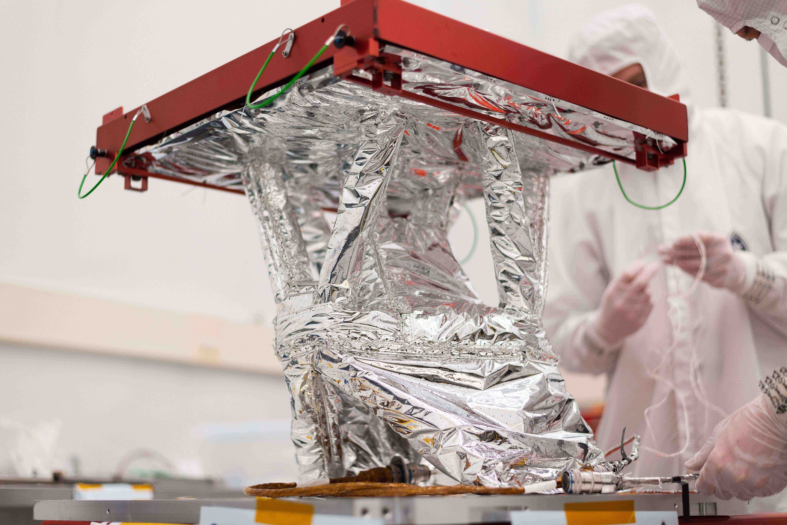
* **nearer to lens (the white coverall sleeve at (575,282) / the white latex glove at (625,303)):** white latex glove
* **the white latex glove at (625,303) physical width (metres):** 0.09
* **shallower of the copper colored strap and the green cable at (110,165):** copper colored strap
